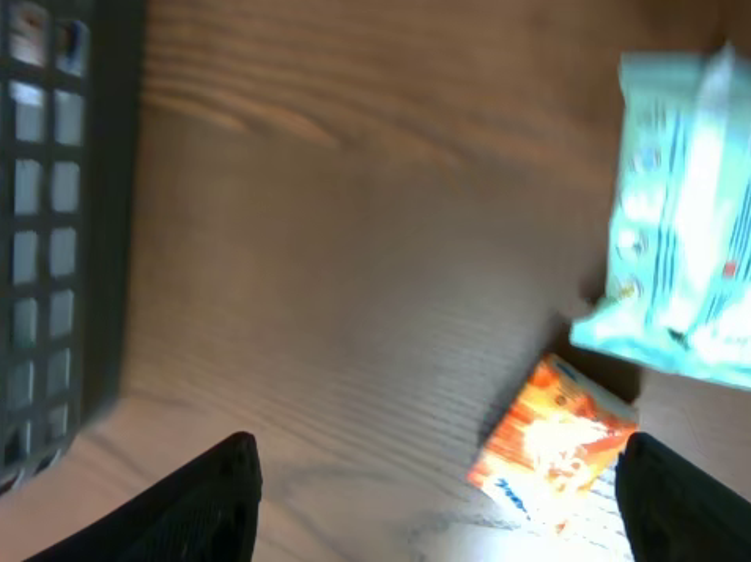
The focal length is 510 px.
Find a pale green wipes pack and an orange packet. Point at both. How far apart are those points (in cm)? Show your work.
Pale green wipes pack: at (728, 118), depth ≈ 20.1 cm
Orange packet: at (564, 430), depth ≈ 22.9 cm
Difference across the image ≈ 14.4 cm
Depth difference = 22.9 − 20.1 = 2.8 cm
Straight-line distance = √(difference across the image² + depth difference²) = √(14.4² + 2.8²) = 14.7 cm
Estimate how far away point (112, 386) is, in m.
0.35
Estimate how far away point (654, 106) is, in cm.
21.2
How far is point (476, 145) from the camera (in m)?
0.25
